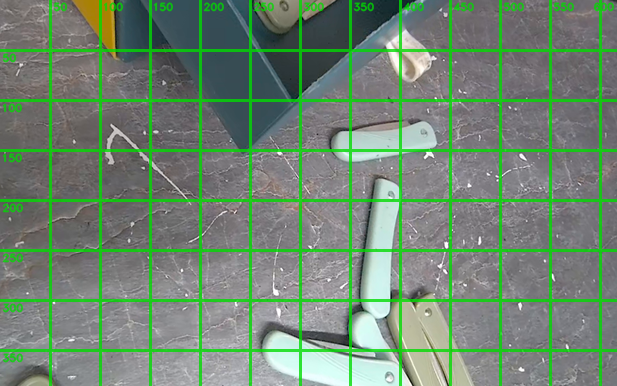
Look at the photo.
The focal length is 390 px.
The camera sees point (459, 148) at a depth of 36.9 centimetres.
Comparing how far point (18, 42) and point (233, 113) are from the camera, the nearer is point (233, 113).
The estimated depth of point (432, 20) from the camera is 39.2 centimetres.
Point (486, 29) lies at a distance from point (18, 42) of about 41.2 centimetres.
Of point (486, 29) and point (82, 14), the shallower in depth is point (82, 14).
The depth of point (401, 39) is 20.4 centimetres.
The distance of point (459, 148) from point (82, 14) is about 31.4 centimetres.
